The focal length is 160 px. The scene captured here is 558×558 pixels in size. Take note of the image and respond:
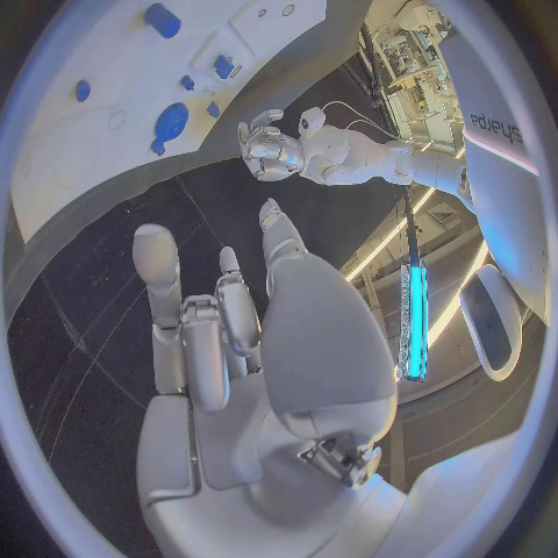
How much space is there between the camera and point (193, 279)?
2.494 ft

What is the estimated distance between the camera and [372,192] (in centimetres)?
115.5

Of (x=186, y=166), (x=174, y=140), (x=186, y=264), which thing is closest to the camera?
(x=174, y=140)

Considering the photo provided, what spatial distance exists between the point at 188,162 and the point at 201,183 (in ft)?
1.662

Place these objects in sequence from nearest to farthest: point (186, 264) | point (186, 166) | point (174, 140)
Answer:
point (174, 140) < point (186, 166) < point (186, 264)

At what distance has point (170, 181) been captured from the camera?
0.667 meters

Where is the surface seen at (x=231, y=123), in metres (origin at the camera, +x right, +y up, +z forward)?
(-0.121, 0.355, 0.355)

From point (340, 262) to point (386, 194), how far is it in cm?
73.6

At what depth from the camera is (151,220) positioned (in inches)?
23.85

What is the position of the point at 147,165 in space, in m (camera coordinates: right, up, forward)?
(-0.239, 0.171, 0.207)

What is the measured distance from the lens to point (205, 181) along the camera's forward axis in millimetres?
790

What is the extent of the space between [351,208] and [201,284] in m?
1.213

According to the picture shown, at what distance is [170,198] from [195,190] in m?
0.152

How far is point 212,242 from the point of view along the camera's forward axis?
892 mm

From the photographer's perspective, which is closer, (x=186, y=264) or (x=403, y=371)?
(x=403, y=371)

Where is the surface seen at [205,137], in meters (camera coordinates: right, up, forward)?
(-0.173, 0.284, 0.310)

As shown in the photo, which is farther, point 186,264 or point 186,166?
point 186,264

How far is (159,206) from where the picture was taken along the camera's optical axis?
63.8cm

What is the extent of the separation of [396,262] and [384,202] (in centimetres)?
220.6

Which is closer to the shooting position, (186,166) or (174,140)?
(174,140)

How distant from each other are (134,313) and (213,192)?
2.182 ft

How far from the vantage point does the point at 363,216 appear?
122.0 centimetres

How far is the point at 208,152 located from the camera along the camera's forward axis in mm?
401
